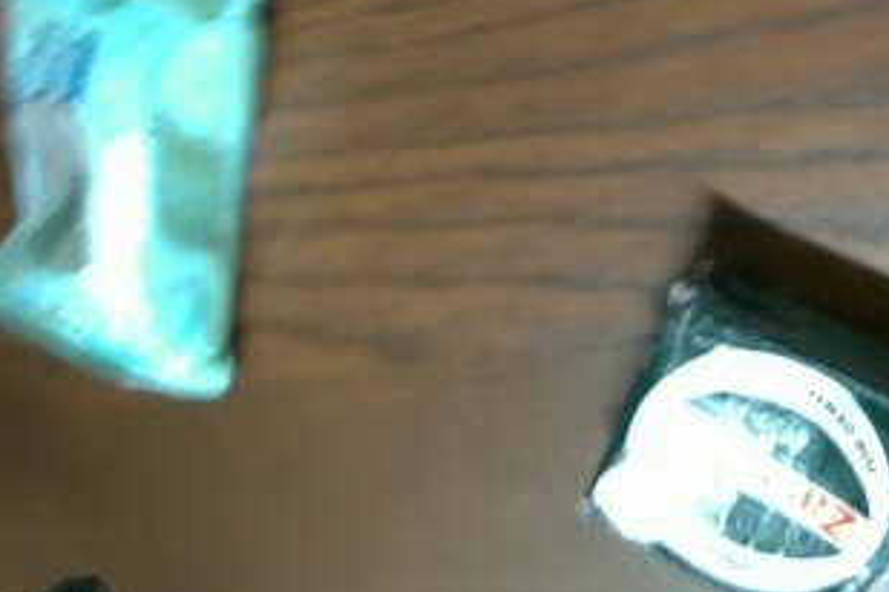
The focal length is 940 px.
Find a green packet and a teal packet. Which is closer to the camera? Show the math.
Green packet: at (789, 438), depth ≈ 18.7 cm
Teal packet: at (130, 21), depth ≈ 21.0 cm
Depths: 18.7 < 21.0
Closer: green packet
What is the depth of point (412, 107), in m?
0.23
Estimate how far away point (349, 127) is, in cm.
23.4
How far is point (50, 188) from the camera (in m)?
0.23
